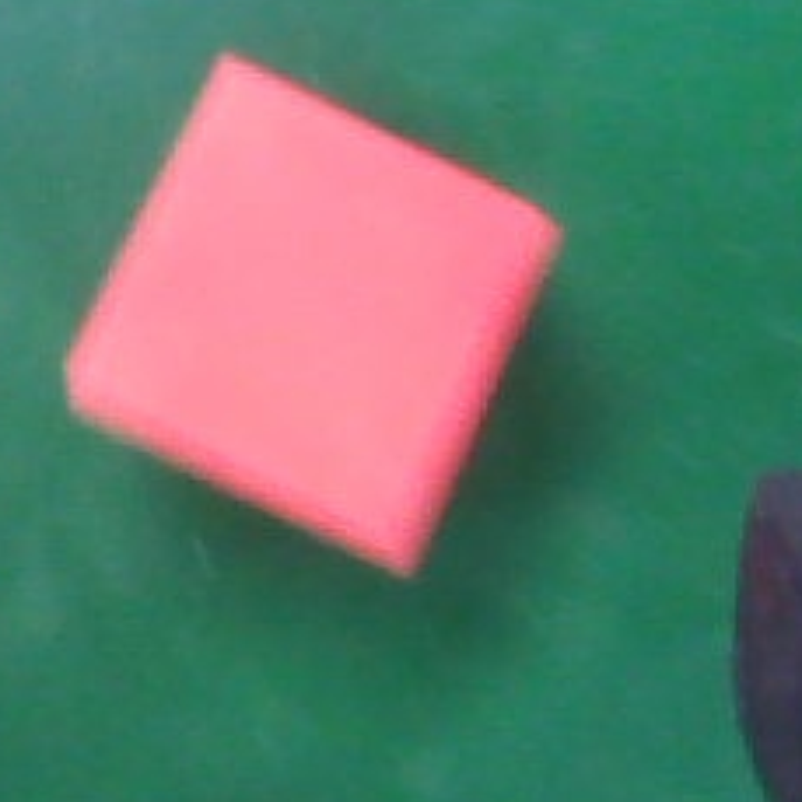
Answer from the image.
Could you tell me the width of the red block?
My estimate is 4 cm.
